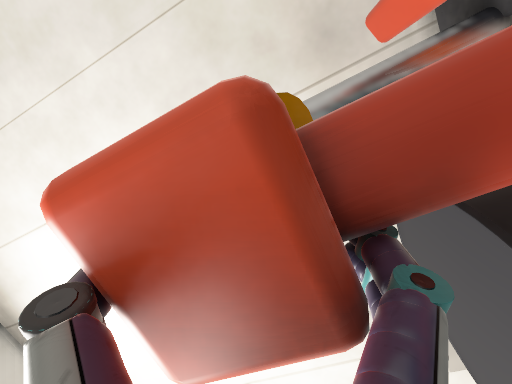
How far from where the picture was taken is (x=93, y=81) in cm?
61.0

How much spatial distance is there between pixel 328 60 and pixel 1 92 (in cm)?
89.2

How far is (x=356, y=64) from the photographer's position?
533 millimetres

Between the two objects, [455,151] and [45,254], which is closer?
[455,151]

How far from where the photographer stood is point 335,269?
0.062 metres

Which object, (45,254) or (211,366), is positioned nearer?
(211,366)

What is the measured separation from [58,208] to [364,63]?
2.080ft

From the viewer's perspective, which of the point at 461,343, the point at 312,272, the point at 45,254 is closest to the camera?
the point at 312,272

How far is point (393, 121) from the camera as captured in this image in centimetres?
6.6

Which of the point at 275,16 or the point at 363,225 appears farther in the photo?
the point at 275,16

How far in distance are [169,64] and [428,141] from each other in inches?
25.73

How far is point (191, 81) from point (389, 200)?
0.622 m

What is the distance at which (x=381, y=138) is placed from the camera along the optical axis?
66 mm

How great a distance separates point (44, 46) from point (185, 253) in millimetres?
848

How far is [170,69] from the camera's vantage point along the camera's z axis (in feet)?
1.904

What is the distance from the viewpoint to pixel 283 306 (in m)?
0.064

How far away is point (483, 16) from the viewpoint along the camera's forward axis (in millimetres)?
342

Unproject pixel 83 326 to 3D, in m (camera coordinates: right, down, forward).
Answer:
(-0.045, 0.035, 0.060)

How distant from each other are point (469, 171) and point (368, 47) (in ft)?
1.938

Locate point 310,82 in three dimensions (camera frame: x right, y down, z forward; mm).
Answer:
(131, -264, 555)

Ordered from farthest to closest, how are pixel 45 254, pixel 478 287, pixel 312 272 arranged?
pixel 45 254
pixel 478 287
pixel 312 272

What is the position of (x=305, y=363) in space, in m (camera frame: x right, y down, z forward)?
(0.183, 0.634, 0.851)

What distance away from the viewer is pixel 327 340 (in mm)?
66
